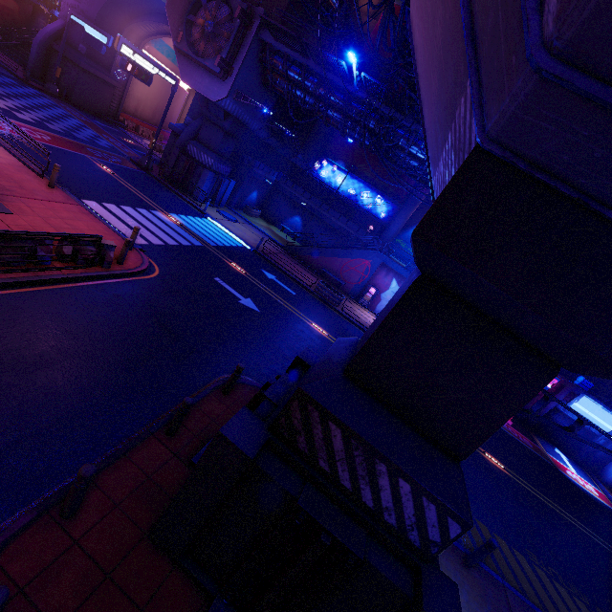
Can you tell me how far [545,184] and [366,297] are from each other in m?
24.0

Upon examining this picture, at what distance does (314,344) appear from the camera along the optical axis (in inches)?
612

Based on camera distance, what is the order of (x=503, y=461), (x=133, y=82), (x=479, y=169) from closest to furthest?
1. (x=479, y=169)
2. (x=503, y=461)
3. (x=133, y=82)

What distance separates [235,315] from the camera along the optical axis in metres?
13.6

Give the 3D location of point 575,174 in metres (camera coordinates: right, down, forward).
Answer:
(2.40, -1.17, 2.73)

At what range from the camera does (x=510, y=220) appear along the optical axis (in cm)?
335

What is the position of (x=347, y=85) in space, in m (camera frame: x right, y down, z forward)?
(2.60, -13.75, 19.09)

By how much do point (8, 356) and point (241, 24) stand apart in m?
22.8

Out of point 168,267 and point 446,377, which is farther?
point 168,267

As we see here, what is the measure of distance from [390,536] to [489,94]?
5.53 metres

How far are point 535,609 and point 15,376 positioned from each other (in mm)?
14478

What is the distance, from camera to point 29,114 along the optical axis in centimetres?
2100

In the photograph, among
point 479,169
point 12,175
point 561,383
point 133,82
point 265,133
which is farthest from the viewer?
point 133,82

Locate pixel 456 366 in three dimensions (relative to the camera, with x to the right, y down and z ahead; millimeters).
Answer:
(2088, 842, 4242)

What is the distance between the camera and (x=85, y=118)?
29.6 metres

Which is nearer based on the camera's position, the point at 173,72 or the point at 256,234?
the point at 256,234

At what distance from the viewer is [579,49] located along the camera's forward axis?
5.31 feet

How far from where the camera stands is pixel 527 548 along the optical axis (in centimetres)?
1115

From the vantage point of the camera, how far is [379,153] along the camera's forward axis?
21.6 metres

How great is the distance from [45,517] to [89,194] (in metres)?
15.8

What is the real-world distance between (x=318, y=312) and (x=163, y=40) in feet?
121

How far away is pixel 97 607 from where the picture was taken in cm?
419
